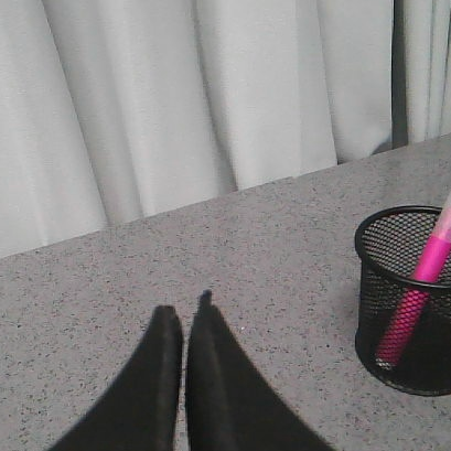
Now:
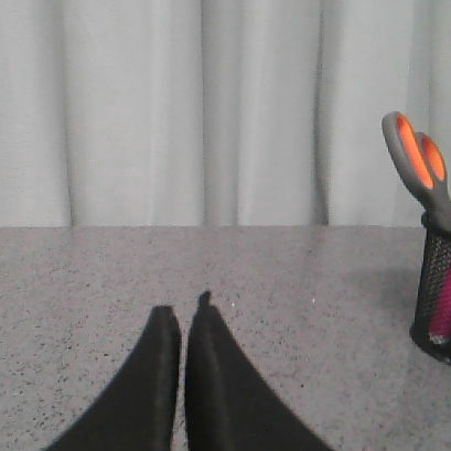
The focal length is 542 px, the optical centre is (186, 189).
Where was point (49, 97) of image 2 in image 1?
out of view
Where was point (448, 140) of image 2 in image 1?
[344, 69]
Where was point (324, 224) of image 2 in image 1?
[234, 189]
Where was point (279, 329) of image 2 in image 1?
hidden
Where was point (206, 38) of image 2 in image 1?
[55, 17]
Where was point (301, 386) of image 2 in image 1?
out of view
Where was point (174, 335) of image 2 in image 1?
on the gripper
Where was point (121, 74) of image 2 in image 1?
out of view
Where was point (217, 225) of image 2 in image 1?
[122, 218]
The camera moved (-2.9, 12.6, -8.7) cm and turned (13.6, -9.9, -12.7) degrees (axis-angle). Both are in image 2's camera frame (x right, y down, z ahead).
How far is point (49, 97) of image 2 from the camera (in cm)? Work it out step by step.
In image 1: out of view, so can't triangulate
Depth ≈ 59.9 cm
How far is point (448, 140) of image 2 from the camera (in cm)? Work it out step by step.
In image 1: (344, 69)
Lens distortion: small
Corrected for the turn = (344, 69) rotated by (-13.6, 9.9, 12.7) degrees = (458, 245)
Disparity in y = 245 − 140 = 105 px
Pixels from centre = 245 − 189 = 56 px
Depth = (focal length × move down − pixels from centre × move ahead) ÷ disparity = (542 × 12.6 − 56 × (-8.7)) ÷ 105 = (6829.2 − (-487.2)) ÷ 105 = 7316.4 ÷ 105 = 69.7 cm
